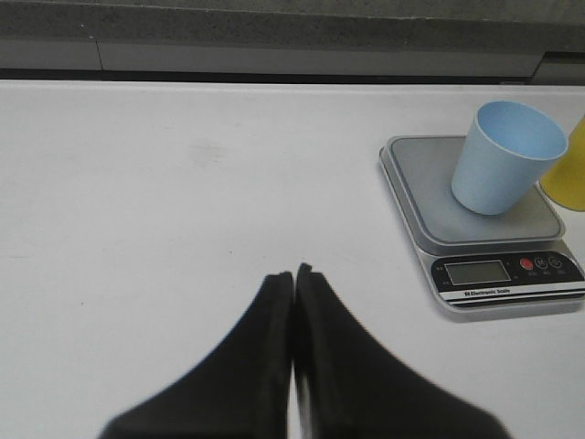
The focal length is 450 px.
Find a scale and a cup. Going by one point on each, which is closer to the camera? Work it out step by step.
Scale: at (481, 233), depth ~ 40.2 cm
Cup: at (505, 157), depth ~ 35.5 cm
Comparison: 35.5 < 40.2
Closer to the camera: cup
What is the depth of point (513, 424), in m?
0.328
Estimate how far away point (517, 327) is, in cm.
38.3
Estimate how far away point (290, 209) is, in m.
0.445
